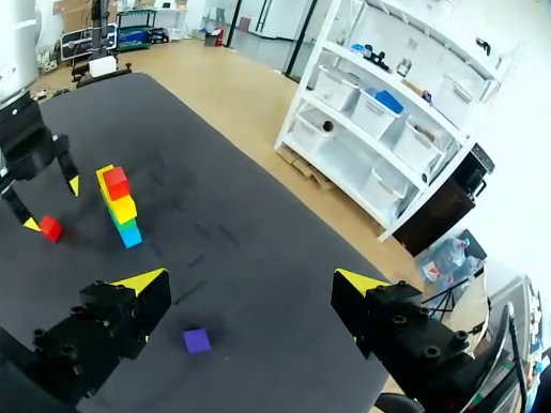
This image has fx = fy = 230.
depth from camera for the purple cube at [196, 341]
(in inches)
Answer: Depth: 9.2 inches.
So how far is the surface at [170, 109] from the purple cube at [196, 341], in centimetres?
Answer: Roughly 58.5 centimetres.
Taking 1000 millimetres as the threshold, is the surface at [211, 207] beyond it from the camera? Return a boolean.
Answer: False
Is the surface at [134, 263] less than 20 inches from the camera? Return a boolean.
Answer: True
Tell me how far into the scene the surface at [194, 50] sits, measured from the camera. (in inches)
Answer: About 109.3 inches from the camera.
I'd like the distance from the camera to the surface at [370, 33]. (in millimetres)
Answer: 1238 millimetres from the camera.
